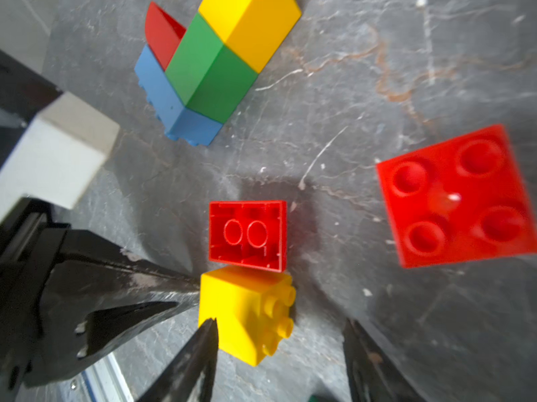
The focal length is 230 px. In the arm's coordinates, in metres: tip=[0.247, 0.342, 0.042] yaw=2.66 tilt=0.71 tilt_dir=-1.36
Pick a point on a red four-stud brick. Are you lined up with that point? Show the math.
Red four-stud brick: pixel (457, 198)
Where the gripper would land if lowered vertically: (311, 306)
Offset right in the picture: about 0.059 m
Offset up in the picture: about 0.050 m
Picture right, in the arm's axes = (cos(yaw), sin(yaw)) = (cos(2.66), sin(2.66)) = (-0.886, 0.463)
Picture up, in the arm's axes = (-sin(yaw), cos(yaw)) = (-0.463, -0.886)
Move = offset right * picture right + offset up * picture up = 0.059 * (-0.886, 0.463) + 0.050 * (-0.463, -0.886) = (-0.075, -0.017) m
Goal = tip + move = (0.247, 0.342) + (-0.075, -0.017) = (0.172, 0.325) m
Length of the move = sqrt((-0.075)^2 + (-0.017)^2) = 0.077 m
Lined up (within 0.02 m)? 0.077 >= 0.02, so no
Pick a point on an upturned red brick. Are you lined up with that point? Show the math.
Upturned red brick: pixel (248, 235)
Where the gripper would land if lowered vertically: (311, 306)
Offset right in the picture: about -0.026 m
Offset up in the picture: about 0.036 m
Picture right, in the arm's axes = (cos(yaw), sin(yaw)) = (cos(2.66), sin(2.66)) = (-0.886, 0.463)
Picture up, in the arm's axes = (-sin(yaw), cos(yaw)) = (-0.463, -0.886)
Move = offset right * picture right + offset up * picture up = -0.026 * (-0.886, 0.463) + 0.036 * (-0.463, -0.886) = (0.006, -0.044) m
Goal = tip + move = (0.247, 0.342) + (0.006, -0.044) = (0.253, 0.298) m
Length of the move = sqrt(0.006^2 + (-0.044)^2) = 0.044 m
Lined up (within 0.02 m)? 0.044 >= 0.02, so no
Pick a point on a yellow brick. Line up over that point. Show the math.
Yellow brick: pixel (242, 310)
Where the gripper would land if lowered vertically: (311, 306)
Offset right in the picture: about -0.021 m
Offset up in the picture: about 0.005 m
Picture right, in the arm's axes = (cos(yaw), sin(yaw)) = (cos(2.66), sin(2.66)) = (-0.886, 0.463)
Picture up, in the arm's axes = (-sin(yaw), cos(yaw)) = (-0.463, -0.886)
Move = offset right * picture right + offset up * picture up = -0.021 * (-0.886, 0.463) + 0.005 * (-0.463, -0.886) = (0.016, -0.014) m
Goal = tip + move = (0.247, 0.342) + (0.016, -0.014) = (0.263, 0.328) m
Length of the move = sqrt(0.016^2 + (-0.014)^2) = 0.021 m
Lined up before the move (within 0.02 m)? 0.021 >= 0.02, so no
